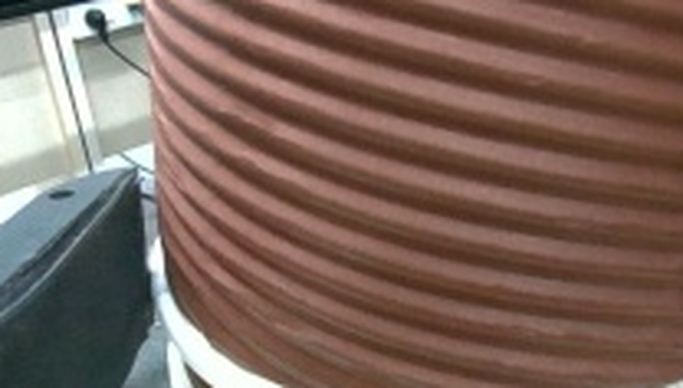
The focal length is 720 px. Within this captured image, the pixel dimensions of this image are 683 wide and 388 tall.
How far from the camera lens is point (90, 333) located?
85 mm

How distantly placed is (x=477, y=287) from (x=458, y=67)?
18 millimetres

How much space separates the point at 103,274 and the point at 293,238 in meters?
0.036

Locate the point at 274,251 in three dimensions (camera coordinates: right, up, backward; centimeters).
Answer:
(-0.6, -0.5, -6.2)

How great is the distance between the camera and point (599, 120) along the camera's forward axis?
5.3 cm

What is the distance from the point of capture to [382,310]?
6.0 centimetres

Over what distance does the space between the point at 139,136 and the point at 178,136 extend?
4.976 ft

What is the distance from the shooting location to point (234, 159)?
6.1 cm

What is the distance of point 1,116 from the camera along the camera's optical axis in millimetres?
1361

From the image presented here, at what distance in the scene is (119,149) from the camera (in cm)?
151.6

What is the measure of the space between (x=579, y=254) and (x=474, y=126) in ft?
0.046

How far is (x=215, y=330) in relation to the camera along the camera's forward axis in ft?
0.232

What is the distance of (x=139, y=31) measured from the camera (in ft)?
4.636

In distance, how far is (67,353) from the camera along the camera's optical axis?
0.080m

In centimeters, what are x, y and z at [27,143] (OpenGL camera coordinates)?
(-59.5, 10.0, -141.0)

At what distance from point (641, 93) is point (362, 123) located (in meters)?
0.022

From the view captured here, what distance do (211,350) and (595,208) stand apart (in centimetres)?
3.9

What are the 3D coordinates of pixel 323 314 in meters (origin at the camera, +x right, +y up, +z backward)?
(-0.001, -0.010, -0.062)
